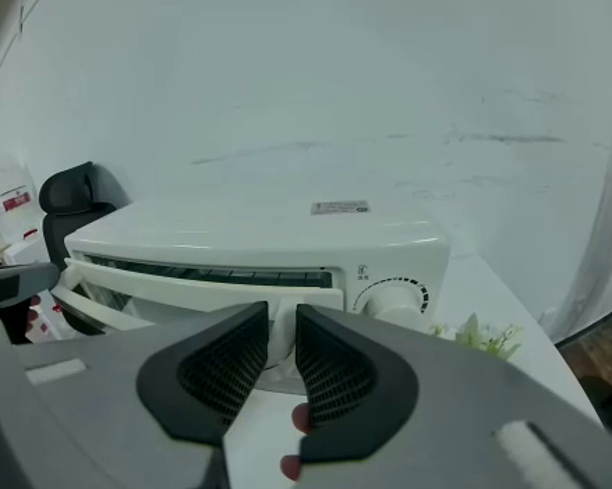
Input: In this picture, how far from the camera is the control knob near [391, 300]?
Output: About 14.1 centimeters.
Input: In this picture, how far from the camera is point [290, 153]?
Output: About 42.8 centimeters.
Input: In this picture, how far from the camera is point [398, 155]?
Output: About 40.7 centimeters.
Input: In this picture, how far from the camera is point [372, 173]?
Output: About 43.3 centimeters.
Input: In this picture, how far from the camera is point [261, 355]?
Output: About 11.3 centimeters.
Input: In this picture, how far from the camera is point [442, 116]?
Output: About 35.3 centimeters.
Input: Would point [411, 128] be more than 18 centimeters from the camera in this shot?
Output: yes
